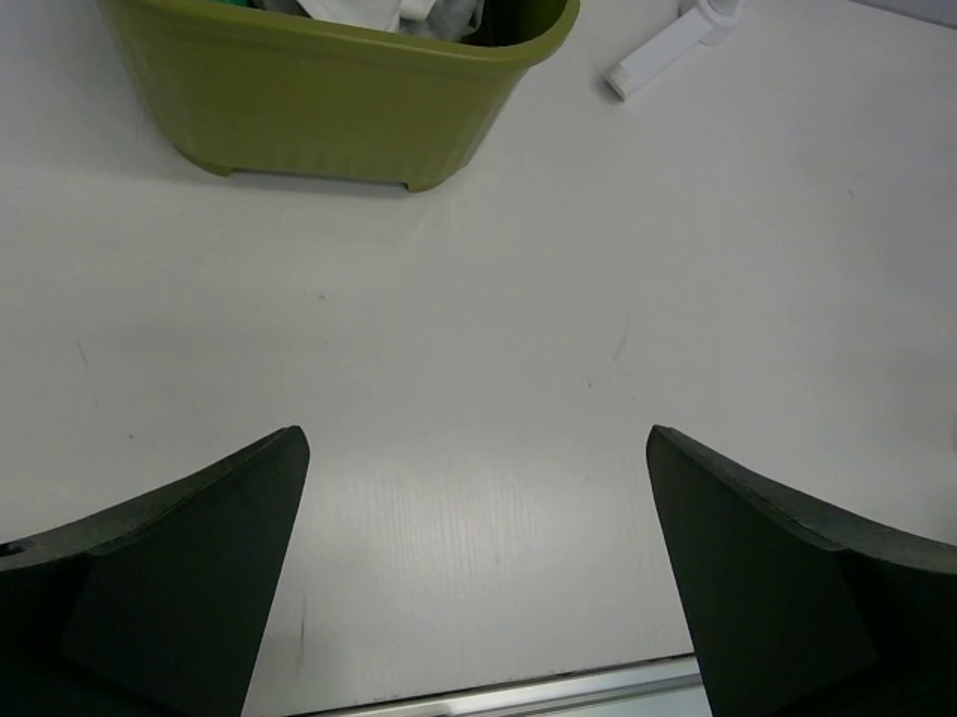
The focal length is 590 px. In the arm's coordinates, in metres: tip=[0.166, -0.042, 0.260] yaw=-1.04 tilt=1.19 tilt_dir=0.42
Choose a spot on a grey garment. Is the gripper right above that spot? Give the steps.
Grey garment: at (453, 21)
Spot straight below the gripper: (371, 501)
Error right in the picture: about 0.022 m
Error up in the picture: about 0.289 m
Picture right, in the arm's axes = (cos(yaw), sin(yaw)) = (cos(-1.04), sin(-1.04)) = (0.506, -0.862)
Picture up, in the arm's axes = (-sin(yaw), cos(yaw)) = (0.862, 0.506)
Move = error right * picture right + error up * picture up = 0.022 * (0.506, -0.862) + 0.289 * (0.862, 0.506) = (0.260, 0.127) m
New position = tip + move = (0.166, -0.042) + (0.260, 0.127) = (0.426, 0.085) m
Distance to move = sqrt(0.260^2 + 0.127^2) = 0.289 m
Lined up (within 0.02 m)? 0.289 >= 0.02, so no
